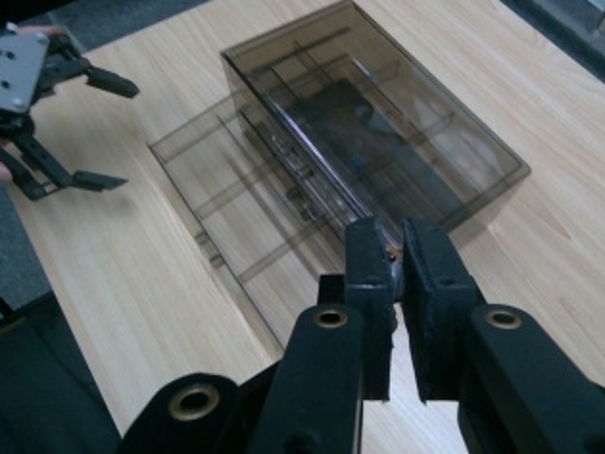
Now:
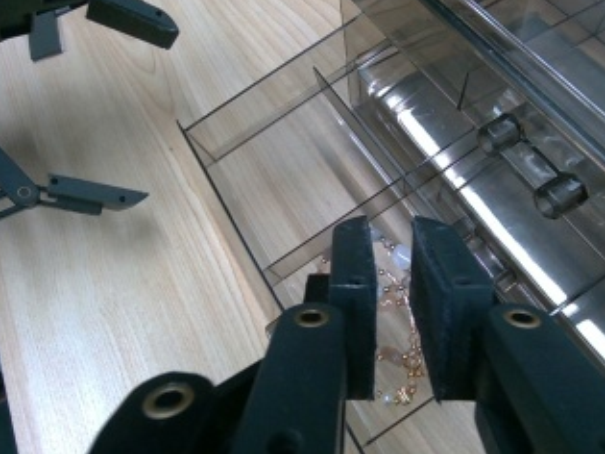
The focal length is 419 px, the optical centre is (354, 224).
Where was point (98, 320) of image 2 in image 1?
[101, 249]
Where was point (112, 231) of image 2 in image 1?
[104, 203]
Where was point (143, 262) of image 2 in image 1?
[124, 218]
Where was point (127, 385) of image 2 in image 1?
[121, 279]
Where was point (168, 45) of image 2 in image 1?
[131, 97]
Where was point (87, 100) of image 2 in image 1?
[78, 126]
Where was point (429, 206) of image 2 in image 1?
[282, 185]
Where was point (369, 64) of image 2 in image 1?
[248, 111]
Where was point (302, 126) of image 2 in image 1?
[214, 143]
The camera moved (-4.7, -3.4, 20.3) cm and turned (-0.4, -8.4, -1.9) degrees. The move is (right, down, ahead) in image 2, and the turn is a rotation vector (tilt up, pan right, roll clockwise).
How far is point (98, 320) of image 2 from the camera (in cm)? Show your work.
In image 1: (101, 249)
Lens distortion: small
Corrected for the turn = (101, 249) rotated by (0.4, 8.4, 1.9) degrees = (178, 238)
Shift in y = 238 - 320 = -82 px
Pixels from centre = 238 - 224 = 14 px
Depth = (focal length × move down - pixels from centre × move ahead) / shift = (419 × (-3.4) - 14 × 20.3) / (-82) = (-1424.6 - 284.2) / (-82) = -1708.8 / (-82) = 20.8 cm
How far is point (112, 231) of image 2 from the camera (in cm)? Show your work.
In image 1: (104, 203)
Lens distortion: small
Corrected for the turn = (104, 203) rotated by (0.4, 8.4, 1.9) degrees = (182, 195)
Shift in x = 182 - 112 = 70 px
Pixels from centre = 182 - 354 = -172 px
Depth = (focal length × move right - pixels from centre × move ahead) / shift = (419 × (-4.7) - (-172) × 20.3) / 70 = (-1969.3 - (-3491.6)) / 70 = 1522.3 / 70 = 21.7 cm
